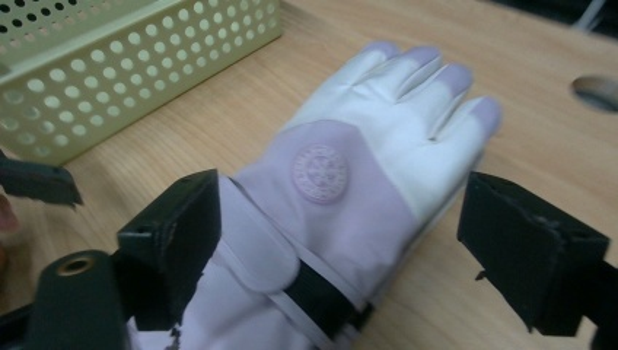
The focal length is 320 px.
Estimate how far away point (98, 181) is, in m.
0.254
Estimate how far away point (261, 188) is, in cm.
15.7
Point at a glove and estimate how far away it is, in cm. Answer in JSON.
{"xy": [354, 178], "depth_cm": 15.9}
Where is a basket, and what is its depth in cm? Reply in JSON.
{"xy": [101, 57], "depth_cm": 23.7}
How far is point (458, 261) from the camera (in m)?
0.199
